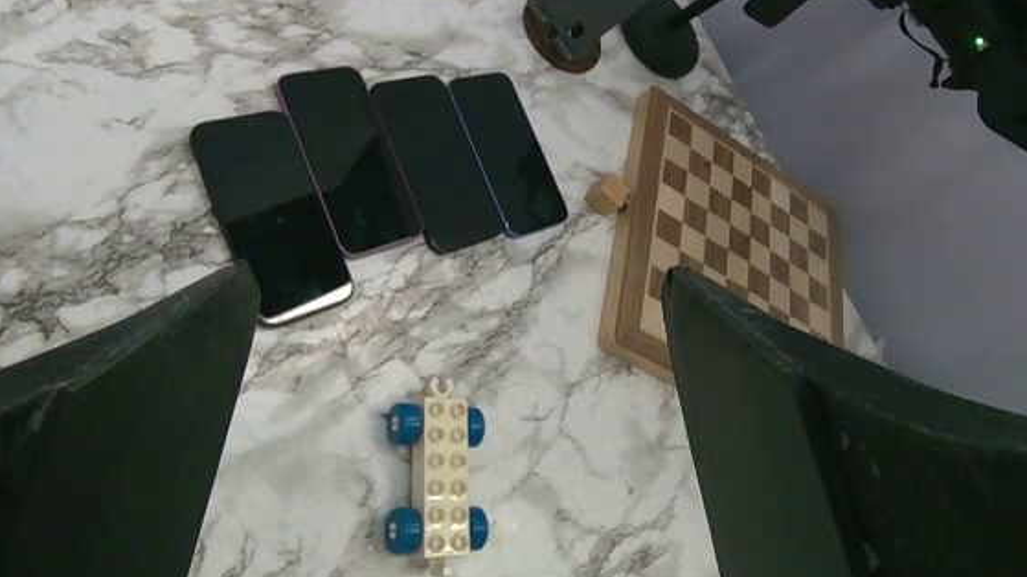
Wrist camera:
The phone seen at (248,157) is roughly 6.9 cm across.
At full length, the phone seen at (248,157) measures close to 14.3 cm.
The range from the camera to the small wooden block seen at (607,195) is 63.9 cm.
